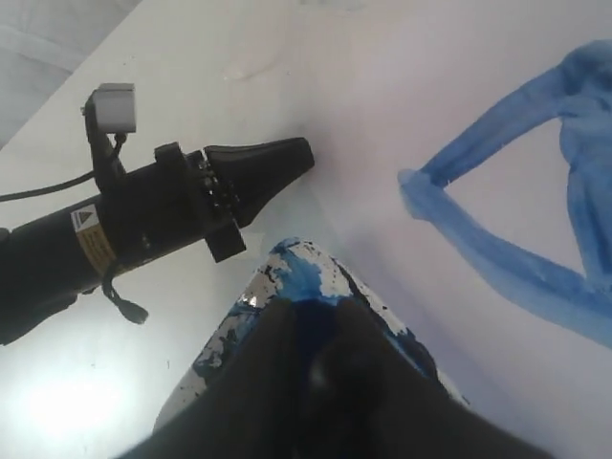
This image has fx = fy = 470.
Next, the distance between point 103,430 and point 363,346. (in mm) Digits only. 499
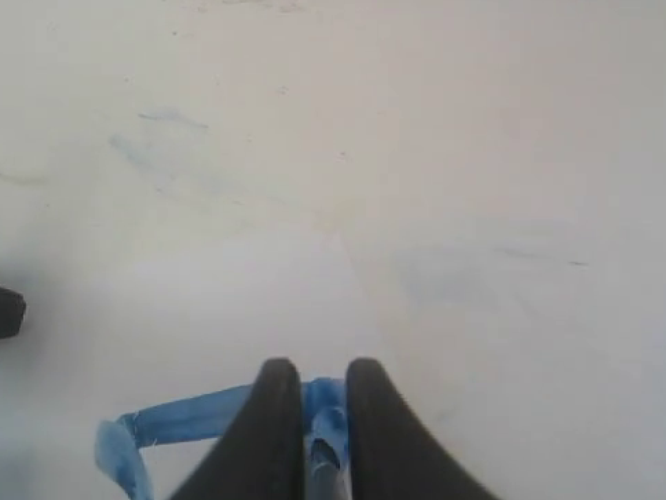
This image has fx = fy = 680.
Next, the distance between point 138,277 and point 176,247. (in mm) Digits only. 30
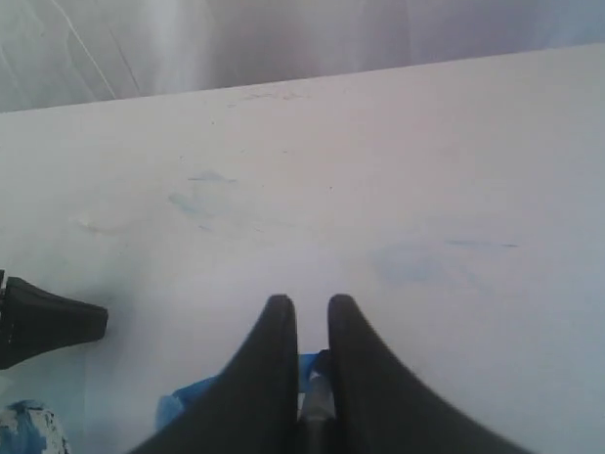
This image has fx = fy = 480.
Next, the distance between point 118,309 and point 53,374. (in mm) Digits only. 66
